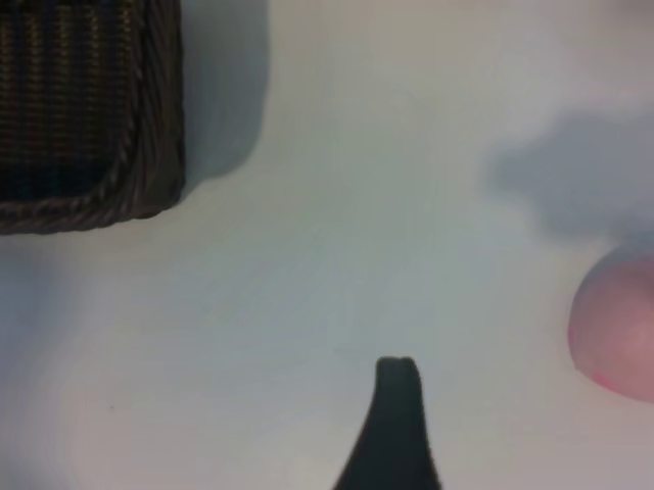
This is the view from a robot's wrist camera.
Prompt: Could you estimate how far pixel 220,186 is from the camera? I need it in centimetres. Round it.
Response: Pixel 220,186 is at a depth of 33 cm.

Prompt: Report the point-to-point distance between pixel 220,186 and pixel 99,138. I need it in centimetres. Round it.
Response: Pixel 99,138 lies at a distance from pixel 220,186 of about 8 cm.

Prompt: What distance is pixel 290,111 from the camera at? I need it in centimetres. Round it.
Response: In camera coordinates, pixel 290,111 has a depth of 33 cm.

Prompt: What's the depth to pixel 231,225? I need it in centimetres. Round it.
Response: The camera sees pixel 231,225 at a depth of 33 cm.

